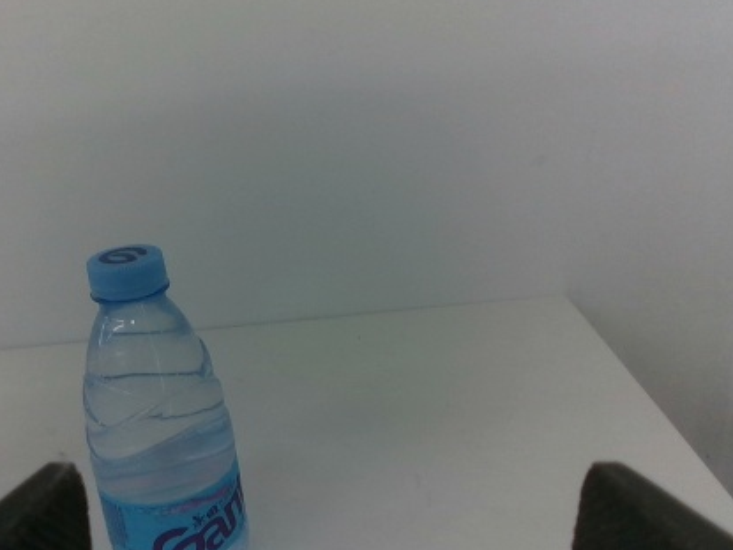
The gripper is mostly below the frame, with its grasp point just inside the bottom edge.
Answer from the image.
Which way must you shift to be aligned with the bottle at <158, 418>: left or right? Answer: left
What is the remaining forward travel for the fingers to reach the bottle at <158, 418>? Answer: 8in
